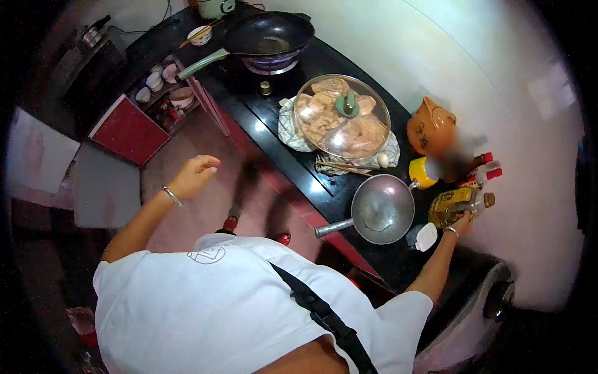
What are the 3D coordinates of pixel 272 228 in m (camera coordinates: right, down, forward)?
(-0.174, 0.303, 1.320)

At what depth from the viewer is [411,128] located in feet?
1.919

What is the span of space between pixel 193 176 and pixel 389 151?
0.608m

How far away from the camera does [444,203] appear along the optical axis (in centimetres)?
52.2

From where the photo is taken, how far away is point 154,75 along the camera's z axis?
905 mm

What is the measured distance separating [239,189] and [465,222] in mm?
1275

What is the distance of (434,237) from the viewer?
1.630ft

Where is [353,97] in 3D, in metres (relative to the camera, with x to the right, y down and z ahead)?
(0.167, -0.266, 0.518)

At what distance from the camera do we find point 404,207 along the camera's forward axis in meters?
0.535

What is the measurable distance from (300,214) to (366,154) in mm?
764

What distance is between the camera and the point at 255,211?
4.353 feet

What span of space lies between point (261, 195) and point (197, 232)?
0.591m

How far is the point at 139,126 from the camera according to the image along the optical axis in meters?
1.090

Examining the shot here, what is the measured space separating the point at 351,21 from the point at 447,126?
74.5 centimetres

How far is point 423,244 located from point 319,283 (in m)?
0.452

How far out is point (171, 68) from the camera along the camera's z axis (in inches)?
37.69

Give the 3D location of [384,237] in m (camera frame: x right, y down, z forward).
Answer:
(0.264, 0.159, 0.527)

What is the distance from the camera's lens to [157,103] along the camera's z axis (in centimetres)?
111.1
